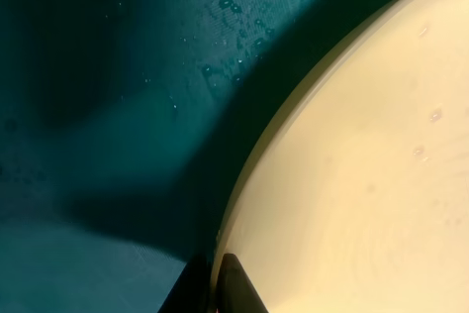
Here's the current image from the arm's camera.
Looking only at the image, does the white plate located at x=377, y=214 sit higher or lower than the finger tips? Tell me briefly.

The white plate located at x=377, y=214 is higher in the image.

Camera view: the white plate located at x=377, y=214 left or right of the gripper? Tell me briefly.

Confirmed: right.

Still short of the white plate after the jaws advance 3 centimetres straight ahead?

No.

